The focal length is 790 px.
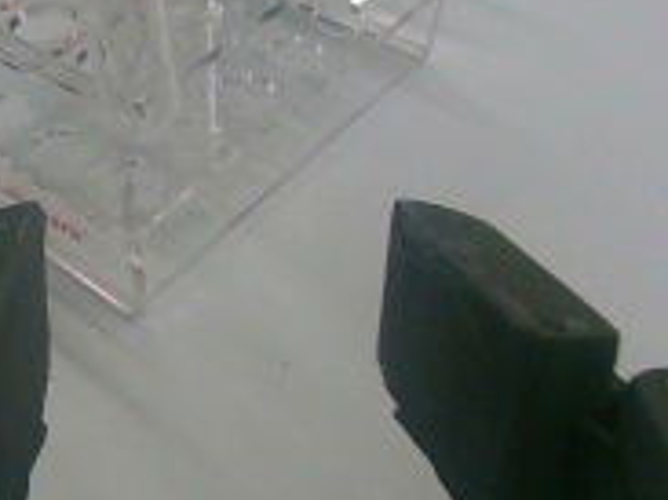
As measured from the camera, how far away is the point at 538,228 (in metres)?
0.252

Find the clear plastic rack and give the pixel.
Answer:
(191, 56)

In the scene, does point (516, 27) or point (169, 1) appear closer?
point (169, 1)

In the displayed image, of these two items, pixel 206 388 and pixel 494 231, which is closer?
pixel 494 231

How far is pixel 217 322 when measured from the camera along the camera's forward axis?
0.215 meters

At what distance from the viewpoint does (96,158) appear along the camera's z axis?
6.84 inches

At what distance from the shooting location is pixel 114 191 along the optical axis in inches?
7.00

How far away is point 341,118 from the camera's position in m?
0.270

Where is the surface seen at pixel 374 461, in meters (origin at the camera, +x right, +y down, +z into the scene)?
(0.009, 0.050, 0.194)

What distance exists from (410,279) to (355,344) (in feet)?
0.375

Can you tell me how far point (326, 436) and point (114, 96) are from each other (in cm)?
9.5

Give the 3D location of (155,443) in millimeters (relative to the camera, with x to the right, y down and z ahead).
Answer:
(-43, 47, 188)

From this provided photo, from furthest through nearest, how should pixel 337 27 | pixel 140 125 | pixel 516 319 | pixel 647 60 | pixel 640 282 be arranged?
1. pixel 647 60
2. pixel 337 27
3. pixel 640 282
4. pixel 140 125
5. pixel 516 319

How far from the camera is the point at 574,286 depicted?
23.8 centimetres

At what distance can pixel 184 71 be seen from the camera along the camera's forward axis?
178mm

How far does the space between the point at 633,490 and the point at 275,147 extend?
0.184 m

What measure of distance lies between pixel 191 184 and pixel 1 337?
0.439 feet

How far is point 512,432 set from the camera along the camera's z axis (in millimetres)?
84
